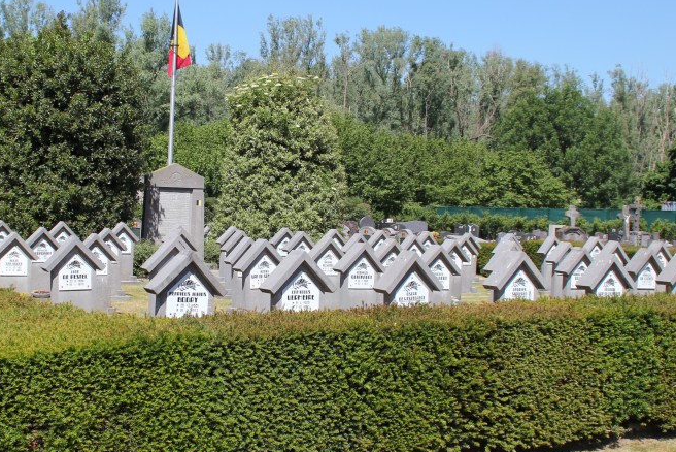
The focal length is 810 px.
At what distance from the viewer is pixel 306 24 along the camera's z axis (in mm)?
62113

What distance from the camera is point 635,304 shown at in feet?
28.2

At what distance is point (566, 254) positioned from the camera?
65.3ft

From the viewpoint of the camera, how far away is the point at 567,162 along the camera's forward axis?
6021 centimetres

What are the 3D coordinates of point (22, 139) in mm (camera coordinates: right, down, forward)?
(-9408, -2563, 23504)

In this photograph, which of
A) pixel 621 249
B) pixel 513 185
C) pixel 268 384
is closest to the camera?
pixel 268 384

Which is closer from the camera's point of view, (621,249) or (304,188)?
(621,249)

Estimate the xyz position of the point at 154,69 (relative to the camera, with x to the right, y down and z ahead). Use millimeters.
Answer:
(-11515, -9784, 49938)

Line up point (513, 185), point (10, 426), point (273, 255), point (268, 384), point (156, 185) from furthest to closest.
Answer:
1. point (513, 185)
2. point (156, 185)
3. point (273, 255)
4. point (268, 384)
5. point (10, 426)

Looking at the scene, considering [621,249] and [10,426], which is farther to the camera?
[621,249]

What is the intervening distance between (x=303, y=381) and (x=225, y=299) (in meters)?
10.6

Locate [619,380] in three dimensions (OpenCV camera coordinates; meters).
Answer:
(2.75, 1.51, 8.25)

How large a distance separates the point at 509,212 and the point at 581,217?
5.09 metres

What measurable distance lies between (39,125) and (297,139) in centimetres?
800

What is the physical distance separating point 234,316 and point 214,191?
125ft

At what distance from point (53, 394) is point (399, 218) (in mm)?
40251

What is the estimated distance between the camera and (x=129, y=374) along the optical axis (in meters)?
6.03

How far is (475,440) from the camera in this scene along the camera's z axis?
762cm

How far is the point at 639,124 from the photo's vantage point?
7902cm

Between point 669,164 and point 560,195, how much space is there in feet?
42.0

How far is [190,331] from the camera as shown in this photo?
250 inches

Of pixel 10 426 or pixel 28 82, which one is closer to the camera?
pixel 10 426

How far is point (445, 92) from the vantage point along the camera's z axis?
6344 centimetres
